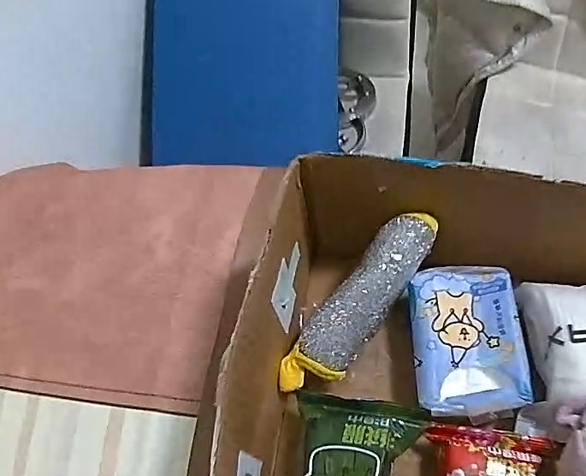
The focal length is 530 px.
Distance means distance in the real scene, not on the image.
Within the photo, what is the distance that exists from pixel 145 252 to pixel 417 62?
892 millimetres

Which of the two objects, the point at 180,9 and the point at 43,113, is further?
the point at 180,9

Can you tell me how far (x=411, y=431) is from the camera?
28.9 centimetres

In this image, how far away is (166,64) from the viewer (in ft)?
2.69

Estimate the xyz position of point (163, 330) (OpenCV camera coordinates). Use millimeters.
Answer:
(-102, 68, 398)

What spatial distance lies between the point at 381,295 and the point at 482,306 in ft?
0.23

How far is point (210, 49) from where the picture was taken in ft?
2.66

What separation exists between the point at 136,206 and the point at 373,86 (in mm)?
631

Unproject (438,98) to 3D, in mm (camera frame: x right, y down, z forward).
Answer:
(312, -329, 1137)

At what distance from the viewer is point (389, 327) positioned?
36.3 cm

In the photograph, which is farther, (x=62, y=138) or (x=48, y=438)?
(x=62, y=138)

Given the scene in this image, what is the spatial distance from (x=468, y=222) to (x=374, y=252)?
0.218 ft

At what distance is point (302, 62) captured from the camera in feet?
2.66

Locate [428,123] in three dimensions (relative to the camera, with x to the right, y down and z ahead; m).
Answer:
(0.301, -0.276, 1.184)

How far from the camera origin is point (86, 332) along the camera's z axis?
15.99 inches

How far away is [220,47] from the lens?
809 mm

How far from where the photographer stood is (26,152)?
0.60 metres

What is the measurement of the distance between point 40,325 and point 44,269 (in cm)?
5.7

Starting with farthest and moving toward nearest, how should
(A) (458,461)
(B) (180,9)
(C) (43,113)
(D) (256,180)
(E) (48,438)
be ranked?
(B) (180,9), (C) (43,113), (D) (256,180), (E) (48,438), (A) (458,461)

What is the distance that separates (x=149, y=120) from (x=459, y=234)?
689 millimetres

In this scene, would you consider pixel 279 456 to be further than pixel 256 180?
No

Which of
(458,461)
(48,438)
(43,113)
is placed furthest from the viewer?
(43,113)

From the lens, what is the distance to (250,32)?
802mm
